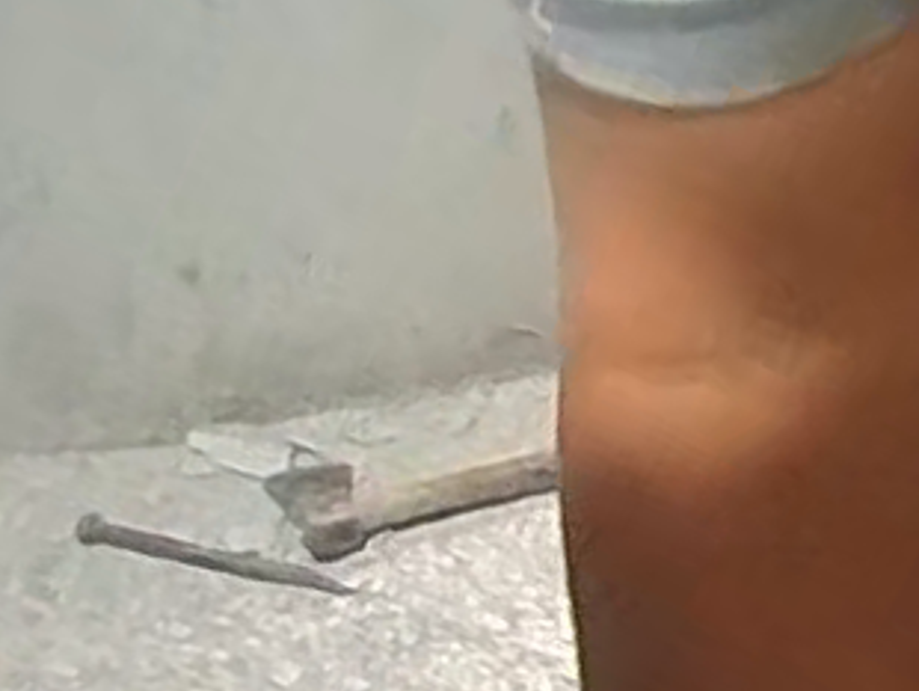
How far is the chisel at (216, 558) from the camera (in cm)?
132.6
